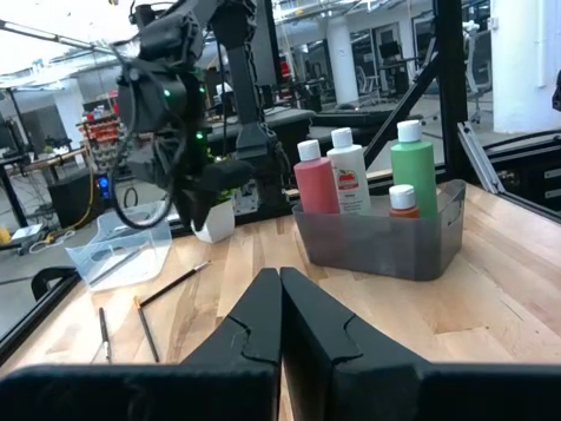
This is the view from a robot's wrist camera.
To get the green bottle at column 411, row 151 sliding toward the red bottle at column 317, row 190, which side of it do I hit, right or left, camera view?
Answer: right
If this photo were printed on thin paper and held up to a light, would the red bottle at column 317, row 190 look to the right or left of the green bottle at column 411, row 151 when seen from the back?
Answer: right
